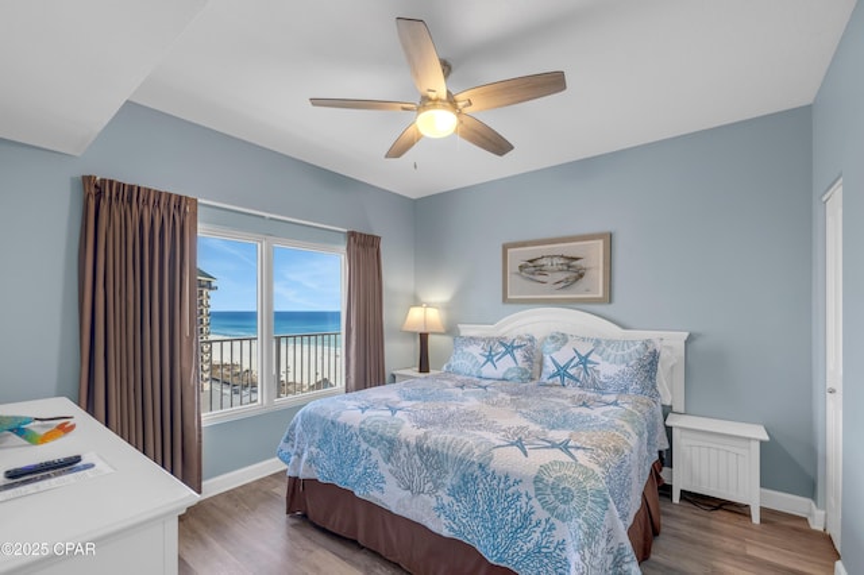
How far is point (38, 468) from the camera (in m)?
1.113
